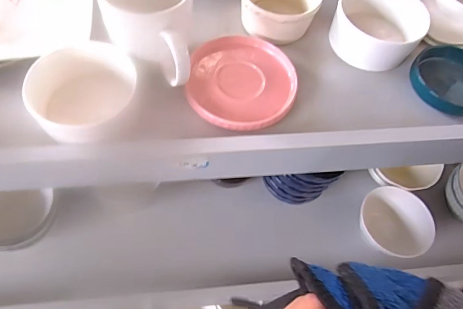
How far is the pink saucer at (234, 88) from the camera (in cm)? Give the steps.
Opposite edges: (185, 84), (298, 84)
Real size ≈ 12.3 cm
Size in the image = 298 - 185 = 113 px
Focal length ≈ 370 px
Distance from the camera = focal length × real size / size in the image = 370 × 12.3 / 113 = 40.3 cm
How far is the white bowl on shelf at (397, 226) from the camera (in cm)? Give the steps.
Opposite edges: (359, 222), (434, 222)
Real size ≈ 12.3 cm
Size in the image = 434 - 359 = 75 px
Distance from the camera = focal length × real size / size in the image = 370 × 12.3 / 75 = 60.7 cm
